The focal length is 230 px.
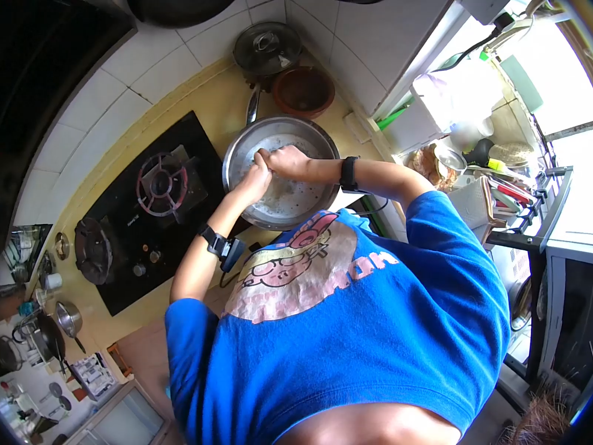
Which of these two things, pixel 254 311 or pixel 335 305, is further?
pixel 254 311

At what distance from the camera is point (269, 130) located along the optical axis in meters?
0.590

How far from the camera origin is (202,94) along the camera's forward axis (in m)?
0.607

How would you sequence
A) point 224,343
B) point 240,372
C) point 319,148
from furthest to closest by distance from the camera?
point 319,148, point 224,343, point 240,372

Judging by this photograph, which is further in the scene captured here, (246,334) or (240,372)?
(246,334)

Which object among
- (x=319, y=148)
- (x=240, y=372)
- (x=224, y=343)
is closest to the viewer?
(x=240, y=372)

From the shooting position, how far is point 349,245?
0.270m

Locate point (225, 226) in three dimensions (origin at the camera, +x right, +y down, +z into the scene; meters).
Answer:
(-0.131, 0.007, 0.411)

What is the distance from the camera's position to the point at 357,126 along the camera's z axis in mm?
598

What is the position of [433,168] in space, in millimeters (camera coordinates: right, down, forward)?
(464, -183, 655)

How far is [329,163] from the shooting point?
1.485ft

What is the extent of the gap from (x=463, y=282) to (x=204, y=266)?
14.40 inches

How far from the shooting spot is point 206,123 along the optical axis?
60.9 centimetres

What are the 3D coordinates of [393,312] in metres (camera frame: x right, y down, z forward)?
(0.085, 0.078, 0.174)

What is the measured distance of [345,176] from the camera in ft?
1.384

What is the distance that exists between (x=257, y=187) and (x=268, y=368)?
35.5 cm

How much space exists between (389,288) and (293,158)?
361mm

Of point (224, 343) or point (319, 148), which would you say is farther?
point (319, 148)

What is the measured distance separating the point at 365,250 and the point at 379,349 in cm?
11.7

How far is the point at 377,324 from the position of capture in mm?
173

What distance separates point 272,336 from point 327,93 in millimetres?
558

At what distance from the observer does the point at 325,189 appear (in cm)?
58.8

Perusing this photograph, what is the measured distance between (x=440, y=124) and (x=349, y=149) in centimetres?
30.5
